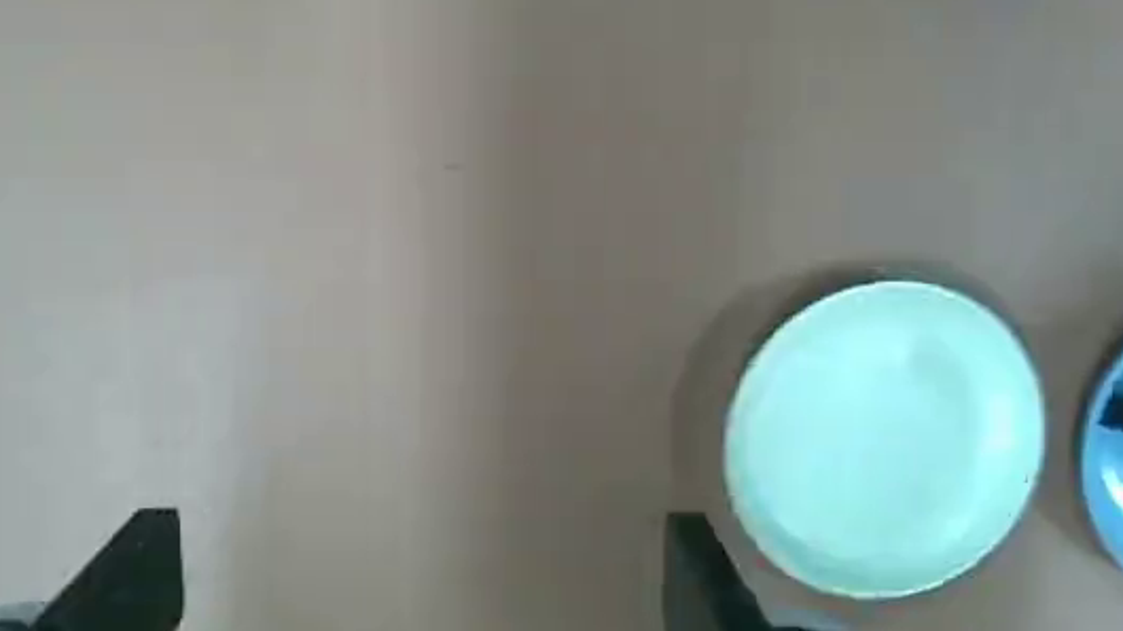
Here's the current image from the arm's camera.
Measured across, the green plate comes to 20.4 cm.
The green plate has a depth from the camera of 51.0 cm.
